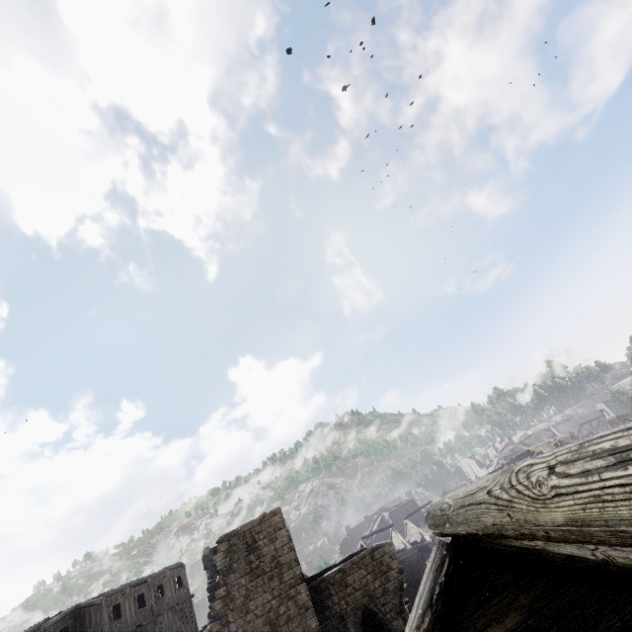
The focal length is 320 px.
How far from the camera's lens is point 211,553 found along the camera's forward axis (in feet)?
75.8

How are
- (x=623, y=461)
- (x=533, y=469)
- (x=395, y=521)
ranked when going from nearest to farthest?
(x=623, y=461), (x=533, y=469), (x=395, y=521)

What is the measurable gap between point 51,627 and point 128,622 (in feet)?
16.5

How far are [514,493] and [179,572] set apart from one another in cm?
4004

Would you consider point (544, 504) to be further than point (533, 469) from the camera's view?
No

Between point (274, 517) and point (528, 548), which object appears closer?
point (528, 548)

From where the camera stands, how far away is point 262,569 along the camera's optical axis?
18.9m

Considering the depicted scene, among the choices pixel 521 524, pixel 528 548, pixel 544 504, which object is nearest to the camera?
pixel 544 504

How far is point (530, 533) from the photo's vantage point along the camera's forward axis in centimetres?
202

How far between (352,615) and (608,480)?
80.5 feet

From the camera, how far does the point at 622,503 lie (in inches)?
47.6

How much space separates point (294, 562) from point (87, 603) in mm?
18211

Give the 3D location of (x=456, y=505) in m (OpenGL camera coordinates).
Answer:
(1.42, -1.91, -3.18)

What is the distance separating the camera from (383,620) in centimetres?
1870

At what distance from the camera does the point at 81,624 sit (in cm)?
2356

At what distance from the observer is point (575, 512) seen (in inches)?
58.6

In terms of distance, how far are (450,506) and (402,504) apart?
65.1 metres

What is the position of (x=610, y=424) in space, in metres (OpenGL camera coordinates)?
(30.14, -11.06, -32.31)

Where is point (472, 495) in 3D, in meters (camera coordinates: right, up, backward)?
(1.37, -1.56, -2.76)

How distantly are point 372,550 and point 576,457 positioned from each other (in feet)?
79.6

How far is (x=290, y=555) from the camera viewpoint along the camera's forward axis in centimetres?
1930

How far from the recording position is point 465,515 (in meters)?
2.95

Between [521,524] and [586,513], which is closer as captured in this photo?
[586,513]
